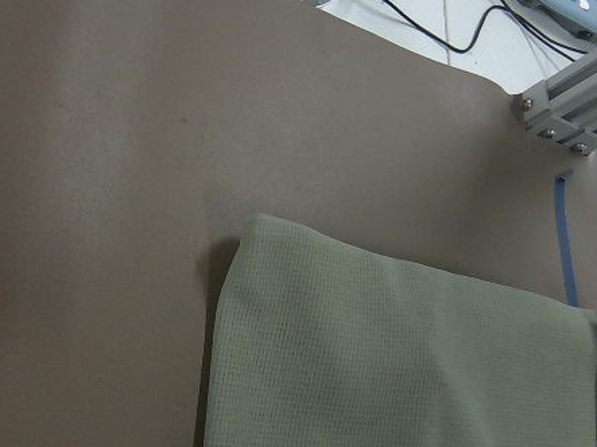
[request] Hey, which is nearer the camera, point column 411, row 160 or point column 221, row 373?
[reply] point column 221, row 373
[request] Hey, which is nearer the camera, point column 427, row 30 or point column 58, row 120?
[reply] point column 58, row 120
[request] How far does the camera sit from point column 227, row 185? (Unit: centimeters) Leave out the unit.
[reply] 31.5
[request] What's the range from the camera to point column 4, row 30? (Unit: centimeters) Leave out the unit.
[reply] 28.1
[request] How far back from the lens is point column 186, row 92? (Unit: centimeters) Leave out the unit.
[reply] 32.1
